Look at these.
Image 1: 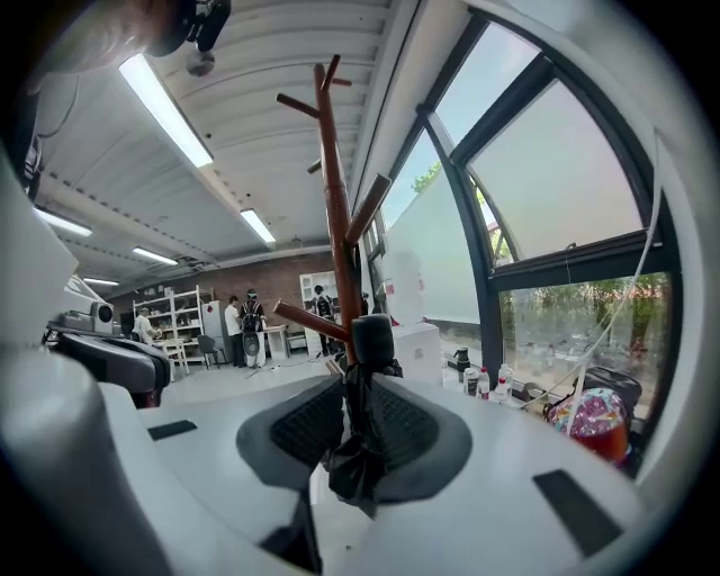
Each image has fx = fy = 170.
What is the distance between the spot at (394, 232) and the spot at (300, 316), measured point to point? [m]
Close to 2.29m.
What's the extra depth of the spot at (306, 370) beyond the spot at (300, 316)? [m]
Something like 2.43m.
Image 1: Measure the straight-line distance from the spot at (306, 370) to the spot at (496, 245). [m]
Around 2.94m.
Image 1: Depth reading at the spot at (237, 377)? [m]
The camera is 2.31m from the spot at (237, 377).
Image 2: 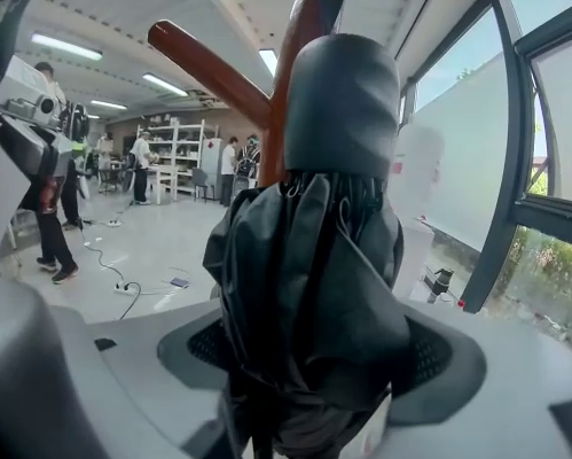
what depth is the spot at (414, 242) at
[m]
It's 0.69m away.
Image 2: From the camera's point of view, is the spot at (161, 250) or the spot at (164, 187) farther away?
The spot at (164, 187) is the more distant one.
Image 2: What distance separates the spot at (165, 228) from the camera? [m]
Its depth is about 2.28m.
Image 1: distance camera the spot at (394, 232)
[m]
Approximately 2.25m.
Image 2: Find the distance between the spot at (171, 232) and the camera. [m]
The spot at (171, 232) sits about 2.20m away.
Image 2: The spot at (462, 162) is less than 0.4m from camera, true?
No.
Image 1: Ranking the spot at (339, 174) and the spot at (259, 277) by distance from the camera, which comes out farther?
That would be the spot at (259, 277).
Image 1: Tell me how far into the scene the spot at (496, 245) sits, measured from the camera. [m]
Estimated at 0.87m.
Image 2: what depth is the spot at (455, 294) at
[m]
Looks like 0.72m.
